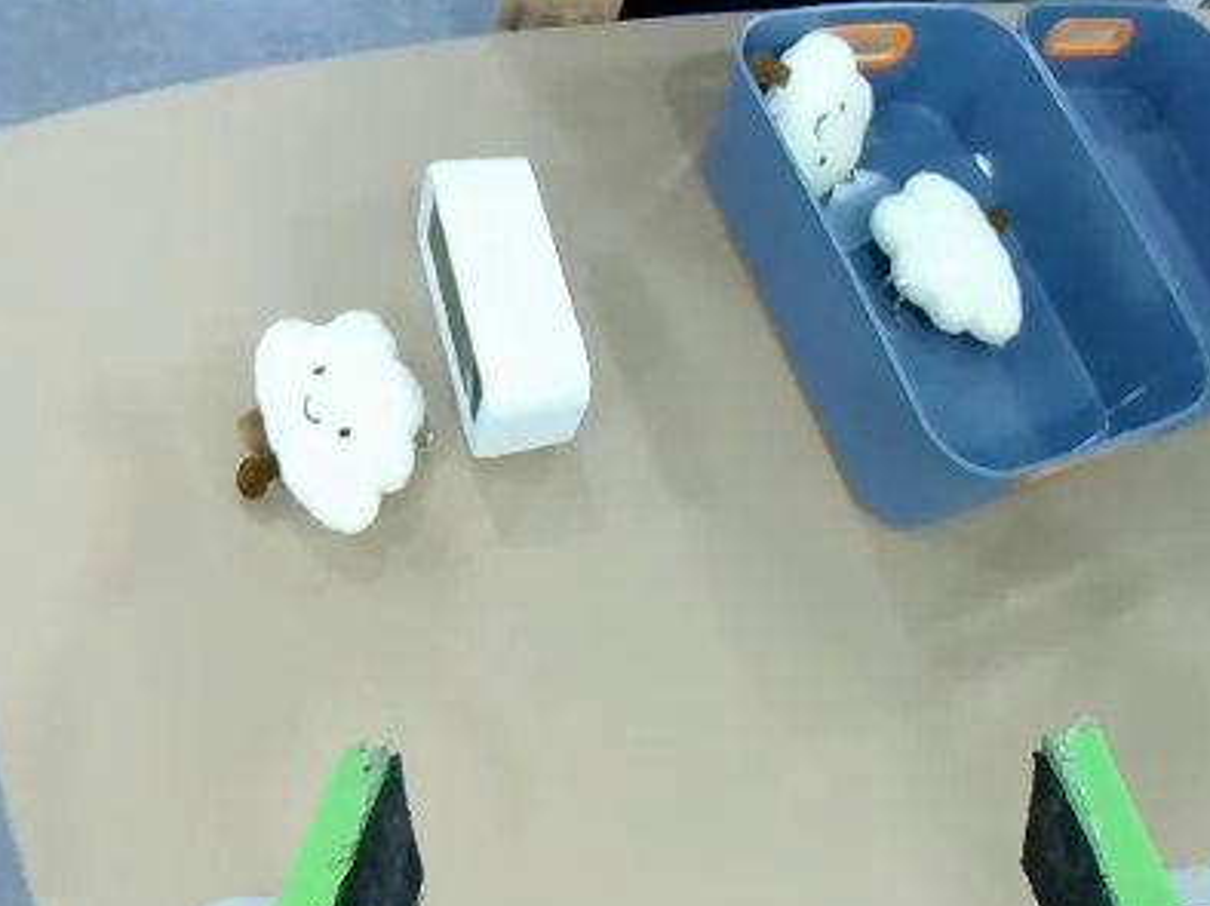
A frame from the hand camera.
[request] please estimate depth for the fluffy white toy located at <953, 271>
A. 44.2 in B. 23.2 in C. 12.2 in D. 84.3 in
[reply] B.
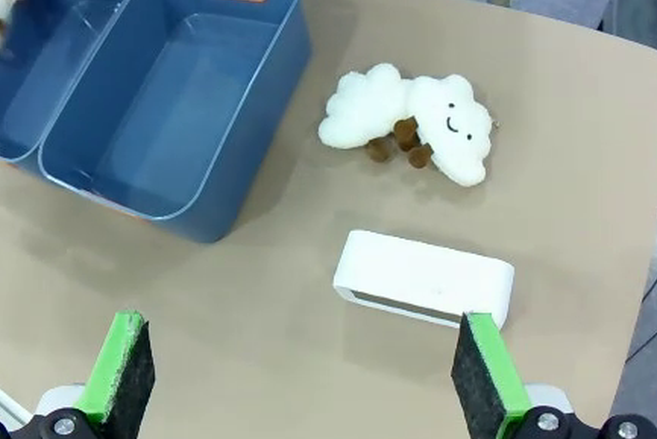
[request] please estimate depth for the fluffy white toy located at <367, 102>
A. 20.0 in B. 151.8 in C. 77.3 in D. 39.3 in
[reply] A.
